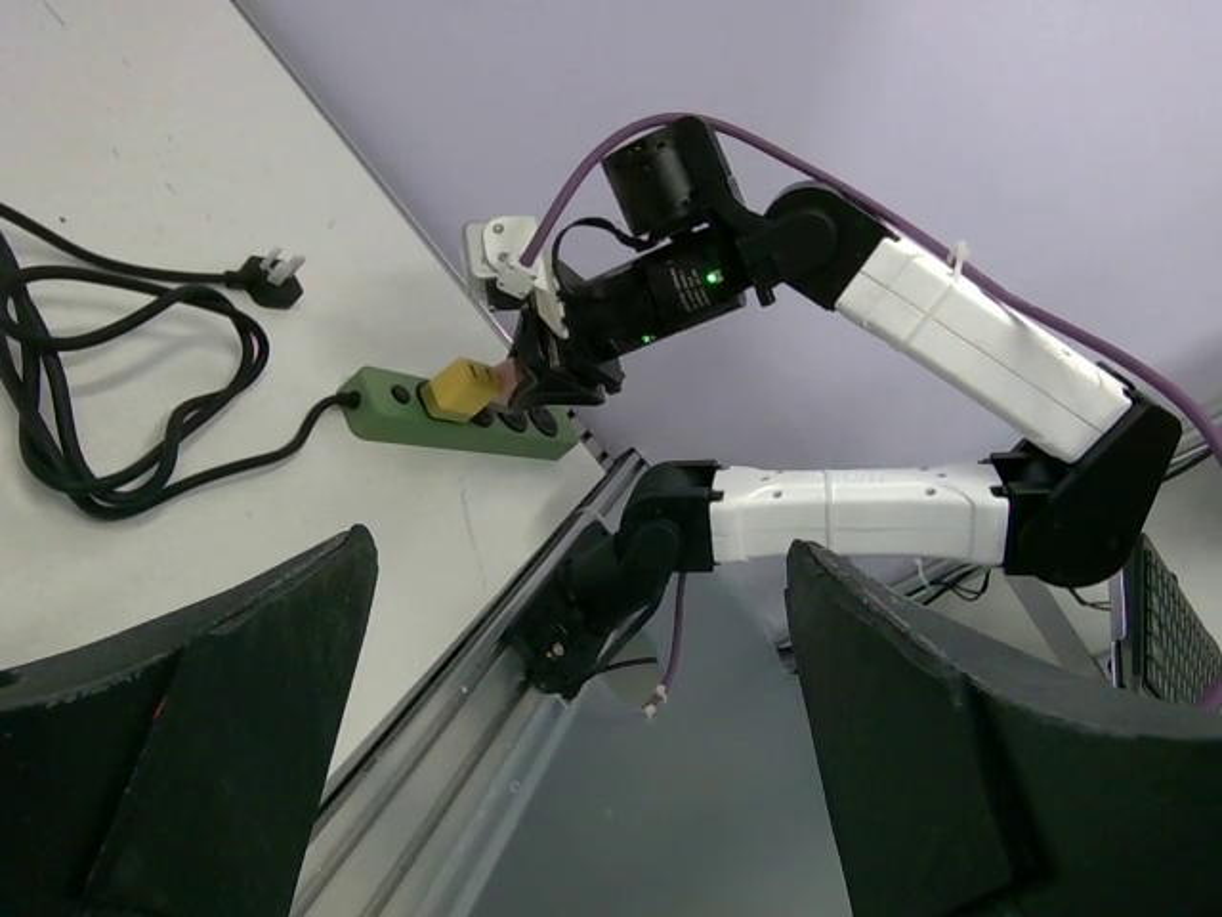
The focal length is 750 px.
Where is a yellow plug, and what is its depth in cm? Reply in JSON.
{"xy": [464, 386], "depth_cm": 54.0}
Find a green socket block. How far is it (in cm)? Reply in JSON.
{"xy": [392, 415], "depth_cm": 52.6}
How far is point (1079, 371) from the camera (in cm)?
43.3
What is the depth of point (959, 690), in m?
0.077
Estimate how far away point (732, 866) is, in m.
0.569
